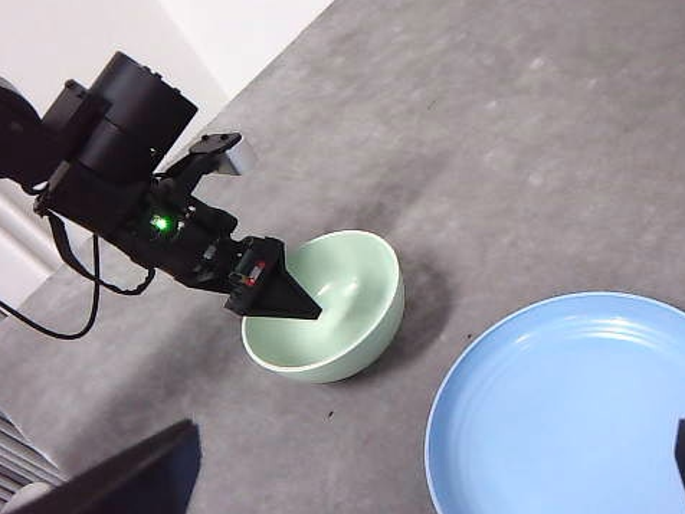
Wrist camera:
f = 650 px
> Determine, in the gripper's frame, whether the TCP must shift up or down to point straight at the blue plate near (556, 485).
You'd move down.
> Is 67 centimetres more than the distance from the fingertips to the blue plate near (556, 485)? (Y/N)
Y
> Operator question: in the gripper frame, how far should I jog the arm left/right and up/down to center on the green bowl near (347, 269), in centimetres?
Go 7.8 centimetres left and 12.0 centimetres down.
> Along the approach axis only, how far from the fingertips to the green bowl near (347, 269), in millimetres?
The green bowl near (347, 269) is 423 millimetres ahead.
